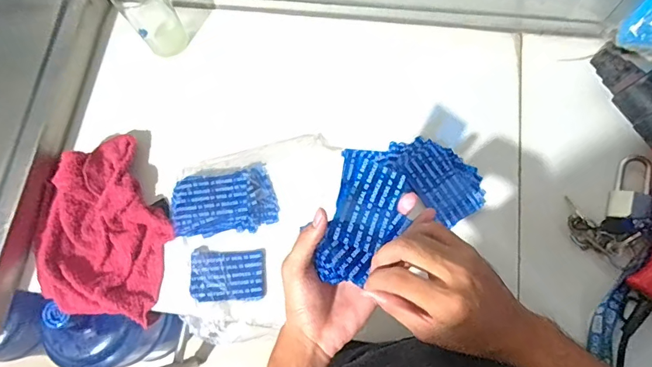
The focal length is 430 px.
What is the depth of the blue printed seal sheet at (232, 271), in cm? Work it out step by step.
Edge pixels: (190, 274), (266, 274)
Real span ≈ 8.8 cm
Span in pixels = 266 - 190 = 76 px
Depth = focal length · real span / span in pixels = 430 · 8.8 / 76 = 49.8 cm
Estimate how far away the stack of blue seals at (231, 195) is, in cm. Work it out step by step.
Edge pixels: (170, 215), (276, 195)
Real span ≈ 13.1 cm
Span in pixels = √((276 - 170)² + (215 - 195)²) = 108 px
Depth = focal length · real span / span in pixels = 430 · 13.1 / 108 = 52.2 cm
